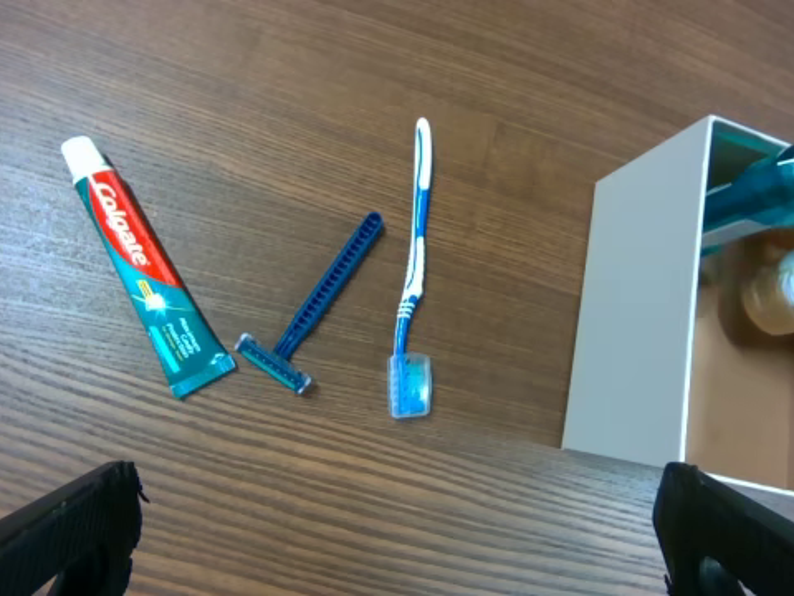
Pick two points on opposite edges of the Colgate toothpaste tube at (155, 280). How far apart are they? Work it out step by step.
True size ~ 14.6 cm
Edge pixels: (83, 136), (206, 383)
Size in pixels = sqrt((206 - 83)**2 + (383 - 136)**2) = 276 px
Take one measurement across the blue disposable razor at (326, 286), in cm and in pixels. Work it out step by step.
True size ~ 11.1 cm
Edge pixels: (267, 371), (378, 214)
Size in pixels = sqrt((378 - 267)**2 + (371 - 214)**2) = 192 px
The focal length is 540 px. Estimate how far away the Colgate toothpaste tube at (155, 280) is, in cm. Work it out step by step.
Depth = focal length * true size / size in pixels = 540 * 14.6 / 276 = 28.6 cm
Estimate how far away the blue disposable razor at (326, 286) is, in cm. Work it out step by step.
Depth = focal length * true size / size in pixels = 540 * 11.1 / 192 = 31.2 cm
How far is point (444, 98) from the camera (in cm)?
35.8
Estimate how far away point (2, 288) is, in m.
0.273
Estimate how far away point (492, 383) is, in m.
0.332
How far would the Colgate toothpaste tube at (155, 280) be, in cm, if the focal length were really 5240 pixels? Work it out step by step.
Depth = focal length * true size / size in pixels = 5240 * 14.6 / 276 = 277.2 cm
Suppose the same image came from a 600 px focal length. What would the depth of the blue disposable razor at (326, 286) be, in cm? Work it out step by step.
Depth = focal length * true size / size in pixels = 600 * 11.1 / 192 = 34.7 cm
